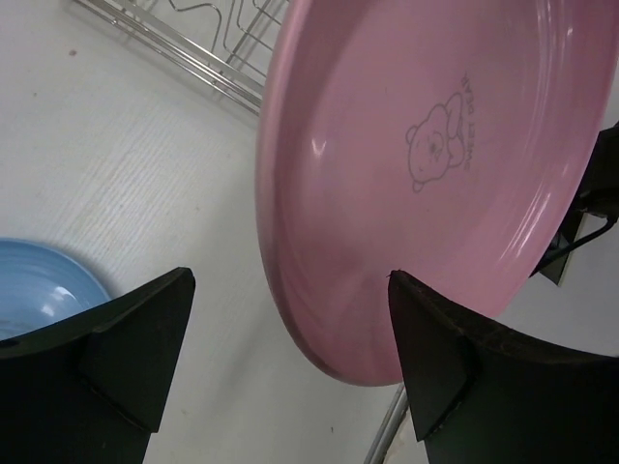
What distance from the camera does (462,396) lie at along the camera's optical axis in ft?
0.254

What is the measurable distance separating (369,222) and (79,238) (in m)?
0.320

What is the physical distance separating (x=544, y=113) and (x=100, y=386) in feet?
0.721

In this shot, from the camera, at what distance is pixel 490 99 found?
171 millimetres

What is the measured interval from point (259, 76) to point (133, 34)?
0.135 m

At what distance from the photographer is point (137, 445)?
103mm

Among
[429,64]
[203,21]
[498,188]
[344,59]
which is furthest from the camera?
[203,21]

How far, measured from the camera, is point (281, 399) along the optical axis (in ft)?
1.314

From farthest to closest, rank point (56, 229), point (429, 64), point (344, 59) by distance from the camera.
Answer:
point (56, 229) > point (429, 64) > point (344, 59)

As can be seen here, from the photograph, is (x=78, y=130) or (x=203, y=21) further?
(x=203, y=21)

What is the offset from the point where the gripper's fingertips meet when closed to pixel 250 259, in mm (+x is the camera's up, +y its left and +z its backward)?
(-9, 49, -254)

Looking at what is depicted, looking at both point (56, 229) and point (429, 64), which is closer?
point (429, 64)

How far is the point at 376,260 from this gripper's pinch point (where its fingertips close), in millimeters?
39

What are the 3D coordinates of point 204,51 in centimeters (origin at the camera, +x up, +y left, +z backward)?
(19.8, 10.5, -40.6)

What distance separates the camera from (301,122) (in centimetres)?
11.4

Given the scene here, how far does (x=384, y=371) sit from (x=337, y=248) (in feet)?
0.193

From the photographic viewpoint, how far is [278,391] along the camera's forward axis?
15.75 inches

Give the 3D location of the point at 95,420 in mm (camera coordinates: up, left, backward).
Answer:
(-41, 46, -83)

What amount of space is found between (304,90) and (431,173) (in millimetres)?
81

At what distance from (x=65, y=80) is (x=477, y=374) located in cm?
43.9

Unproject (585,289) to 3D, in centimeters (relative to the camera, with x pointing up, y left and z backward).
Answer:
(-7.4, -39.1, -51.7)

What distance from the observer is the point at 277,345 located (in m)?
0.404

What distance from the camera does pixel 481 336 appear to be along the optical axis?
0.081 m

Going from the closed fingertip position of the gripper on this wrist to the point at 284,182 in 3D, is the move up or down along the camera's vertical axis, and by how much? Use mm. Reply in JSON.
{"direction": "up", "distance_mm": 32}

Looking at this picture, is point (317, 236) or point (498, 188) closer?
point (317, 236)

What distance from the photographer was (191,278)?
5.95 inches

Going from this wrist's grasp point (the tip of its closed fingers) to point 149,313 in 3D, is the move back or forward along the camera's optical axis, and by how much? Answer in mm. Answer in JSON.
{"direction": "back", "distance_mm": 39}
